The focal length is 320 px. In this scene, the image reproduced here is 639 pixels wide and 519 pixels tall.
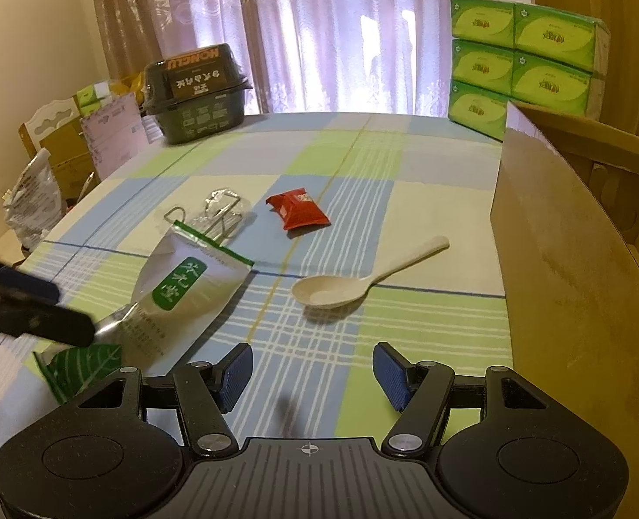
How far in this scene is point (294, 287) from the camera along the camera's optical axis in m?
0.236

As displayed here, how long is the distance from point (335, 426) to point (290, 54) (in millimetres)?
1477

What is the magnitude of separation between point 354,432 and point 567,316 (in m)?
0.128

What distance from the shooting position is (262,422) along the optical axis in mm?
173

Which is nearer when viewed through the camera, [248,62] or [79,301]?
[79,301]

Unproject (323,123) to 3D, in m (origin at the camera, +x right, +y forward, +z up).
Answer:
(0.009, 0.558, 0.248)

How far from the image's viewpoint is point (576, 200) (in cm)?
11.2

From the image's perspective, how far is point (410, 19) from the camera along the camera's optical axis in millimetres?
1031

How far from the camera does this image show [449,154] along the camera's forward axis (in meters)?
0.427

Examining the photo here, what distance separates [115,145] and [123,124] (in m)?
0.108

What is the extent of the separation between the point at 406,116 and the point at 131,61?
65.35 inches

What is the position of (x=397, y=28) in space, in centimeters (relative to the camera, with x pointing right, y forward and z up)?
(32.9, 107.5, 95.4)

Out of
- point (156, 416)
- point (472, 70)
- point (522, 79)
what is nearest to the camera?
point (156, 416)

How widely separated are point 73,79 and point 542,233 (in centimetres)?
213.6

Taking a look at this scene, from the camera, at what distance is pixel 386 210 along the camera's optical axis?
328 mm

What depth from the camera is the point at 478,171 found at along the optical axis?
385mm

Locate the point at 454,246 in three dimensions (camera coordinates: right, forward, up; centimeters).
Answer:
(12.3, 27.8, 1.3)

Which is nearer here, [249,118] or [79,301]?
[79,301]

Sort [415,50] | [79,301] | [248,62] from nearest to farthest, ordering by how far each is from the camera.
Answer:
[79,301], [415,50], [248,62]

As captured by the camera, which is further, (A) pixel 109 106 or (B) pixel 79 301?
(A) pixel 109 106

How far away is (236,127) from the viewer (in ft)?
1.934

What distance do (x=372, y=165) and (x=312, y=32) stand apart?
1.151 m

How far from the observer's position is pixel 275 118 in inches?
23.79
